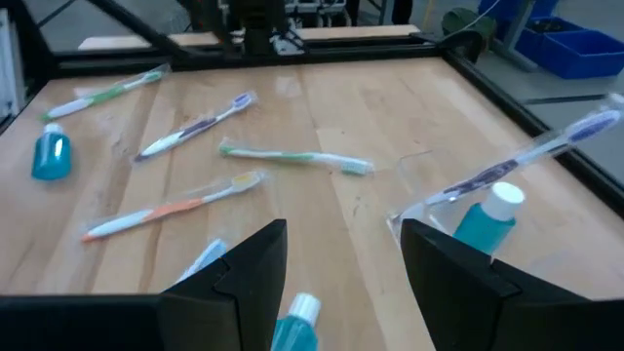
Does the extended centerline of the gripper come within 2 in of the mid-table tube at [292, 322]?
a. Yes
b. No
b
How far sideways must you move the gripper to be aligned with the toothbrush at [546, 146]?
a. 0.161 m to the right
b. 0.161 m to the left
a
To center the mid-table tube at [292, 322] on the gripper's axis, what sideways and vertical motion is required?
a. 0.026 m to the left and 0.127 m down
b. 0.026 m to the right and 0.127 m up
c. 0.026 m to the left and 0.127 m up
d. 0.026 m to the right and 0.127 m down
a
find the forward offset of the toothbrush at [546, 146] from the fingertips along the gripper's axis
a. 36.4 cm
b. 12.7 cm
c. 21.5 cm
b
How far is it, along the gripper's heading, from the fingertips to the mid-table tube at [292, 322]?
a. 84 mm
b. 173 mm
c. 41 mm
a
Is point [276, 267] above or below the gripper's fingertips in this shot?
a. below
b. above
a
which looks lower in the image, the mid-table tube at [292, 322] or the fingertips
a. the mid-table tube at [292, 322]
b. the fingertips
a
